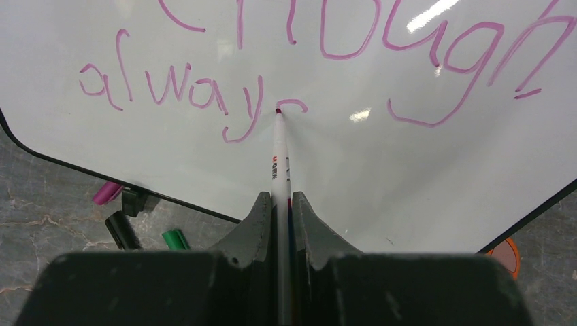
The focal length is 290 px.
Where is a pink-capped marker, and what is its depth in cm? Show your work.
Position in the image: (111, 189)
Edges: (96, 204), (116, 184)
Size in the image = √((116 − 96)² + (204 − 184)²) = 28 px
Physical size ≈ 2.6 cm
Distance from the camera = focal length × physical size ÷ size in the image = 290 × 2.6 ÷ 28 = 26.9 cm
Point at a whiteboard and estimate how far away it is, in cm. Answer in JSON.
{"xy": [421, 87], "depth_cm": 16.3}
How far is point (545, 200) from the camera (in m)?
0.191
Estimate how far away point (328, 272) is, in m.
0.041
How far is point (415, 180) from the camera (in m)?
0.200
